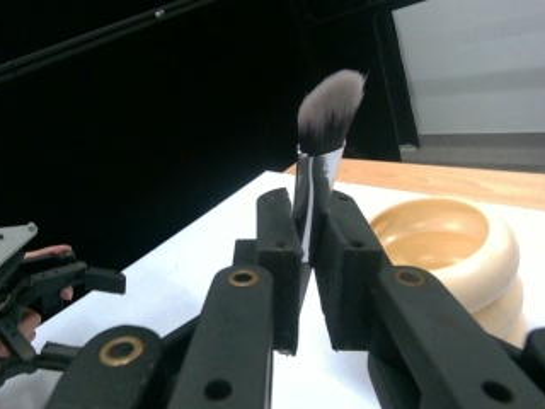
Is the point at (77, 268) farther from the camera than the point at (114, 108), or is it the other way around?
point at (114, 108)
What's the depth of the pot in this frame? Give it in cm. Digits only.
26.4
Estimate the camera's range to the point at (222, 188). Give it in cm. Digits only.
133.5
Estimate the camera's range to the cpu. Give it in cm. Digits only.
No cpu in this image
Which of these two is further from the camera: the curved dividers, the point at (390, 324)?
Curved dividers not visible
